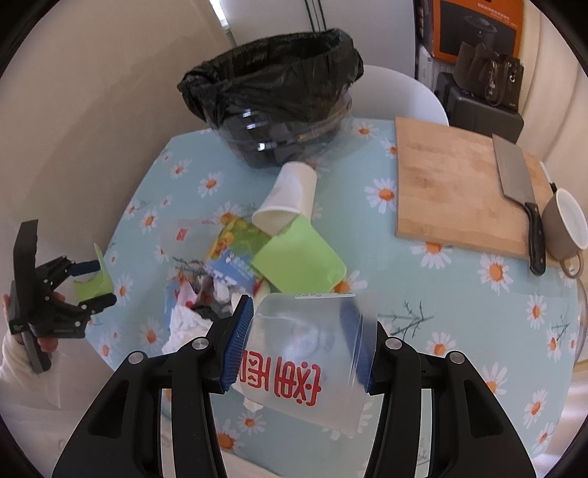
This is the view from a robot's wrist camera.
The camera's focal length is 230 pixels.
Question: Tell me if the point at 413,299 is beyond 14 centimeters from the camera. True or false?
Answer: true

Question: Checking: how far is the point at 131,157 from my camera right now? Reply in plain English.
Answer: Maybe 46.1 centimeters.

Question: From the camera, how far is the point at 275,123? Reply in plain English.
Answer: Somewhere near 24.4 centimeters.

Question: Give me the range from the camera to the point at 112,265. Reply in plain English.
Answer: Roughly 38.0 centimeters.

